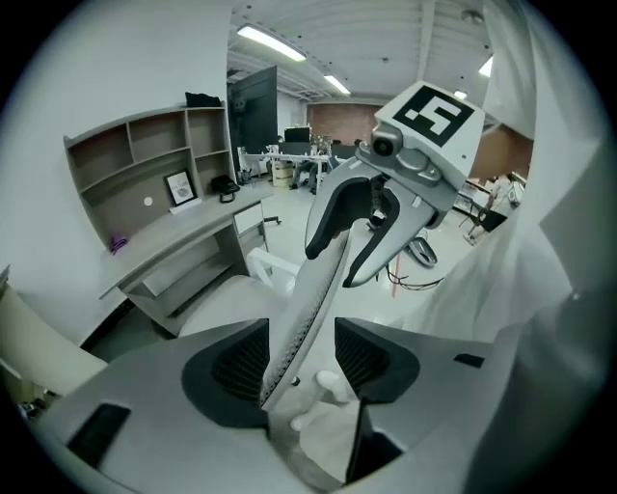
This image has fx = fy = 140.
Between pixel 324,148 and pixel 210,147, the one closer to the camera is pixel 210,147.
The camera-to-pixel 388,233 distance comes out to 10.5 cm.
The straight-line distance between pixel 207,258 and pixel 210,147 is 79.2 cm.
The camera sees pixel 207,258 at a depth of 98.3 cm.
